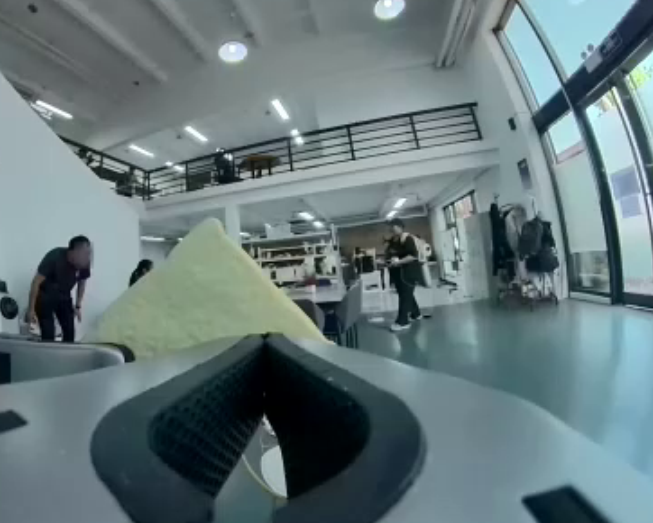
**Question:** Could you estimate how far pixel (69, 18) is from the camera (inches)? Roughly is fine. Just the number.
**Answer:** 83

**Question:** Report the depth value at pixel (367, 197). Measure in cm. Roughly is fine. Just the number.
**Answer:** 588

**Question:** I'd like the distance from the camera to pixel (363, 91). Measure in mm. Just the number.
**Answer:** 4781

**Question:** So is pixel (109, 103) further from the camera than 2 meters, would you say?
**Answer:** yes

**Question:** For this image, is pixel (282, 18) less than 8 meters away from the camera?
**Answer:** yes

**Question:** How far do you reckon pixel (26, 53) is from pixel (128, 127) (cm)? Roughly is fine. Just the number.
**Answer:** 277

